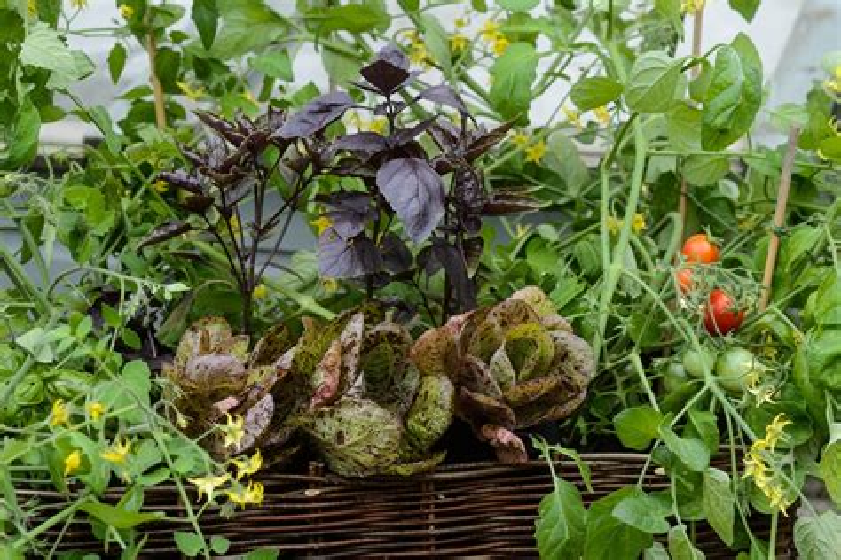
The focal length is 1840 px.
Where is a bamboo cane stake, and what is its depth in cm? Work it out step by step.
Pixel: (779, 217)
Edges: (762, 311), (795, 126)
Span in the image = √((795 - 762)² + (311 - 126)²) = 188 px
Actual span ≈ 16.3 cm
Depth = focal length · actual span / span in the image = 1840 · 16.3 / 188 = 159.5 cm
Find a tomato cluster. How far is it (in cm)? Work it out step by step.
Pixel: (719, 298)
Edges: (689, 238), (728, 332)
Span in the image = √((728 - 689)² + (332 - 238)²) = 102 px
Actual span ≈ 8.8 cm
Depth = focal length · actual span / span in the image = 1840 · 8.8 / 102 = 158.7 cm
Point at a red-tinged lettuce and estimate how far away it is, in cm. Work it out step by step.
Pixel: (510, 367)
Edges: (412, 351), (589, 380)
Span in the image = √((589 - 412)² + (380 - 351)²) = 179 px
Actual span ≈ 14.5 cm
Depth = focal length · actual span / span in the image = 1840 · 14.5 / 179 = 149.1 cm
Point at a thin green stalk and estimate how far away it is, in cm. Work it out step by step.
Pixel: (621, 241)
Edges: (597, 358), (639, 123)
Span in the image = √((639 - 597)² + (358 - 123)²) = 239 px
Actual span ≈ 21.0 cm
Depth = focal length · actual span / span in the image = 1840 · 21.0 / 239 = 161.7 cm
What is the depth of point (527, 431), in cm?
149.2
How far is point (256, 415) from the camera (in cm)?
142.4
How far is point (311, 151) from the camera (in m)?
1.530
